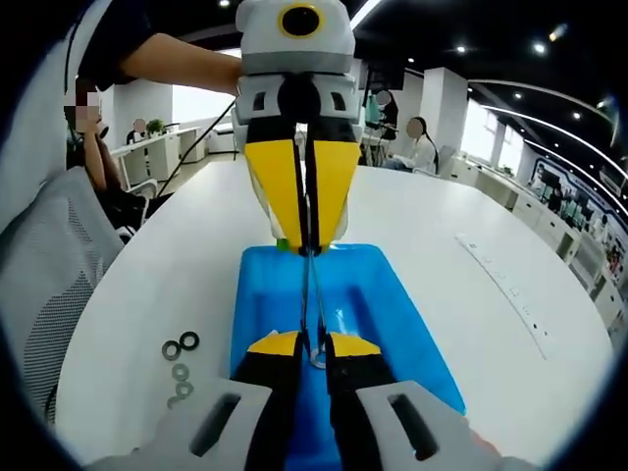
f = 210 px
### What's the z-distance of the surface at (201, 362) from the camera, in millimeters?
124

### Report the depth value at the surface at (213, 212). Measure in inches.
13

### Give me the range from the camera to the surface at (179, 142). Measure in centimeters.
279

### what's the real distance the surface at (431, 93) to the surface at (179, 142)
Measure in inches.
188

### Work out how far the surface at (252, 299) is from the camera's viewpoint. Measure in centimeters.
17

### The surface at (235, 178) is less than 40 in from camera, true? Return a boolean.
true

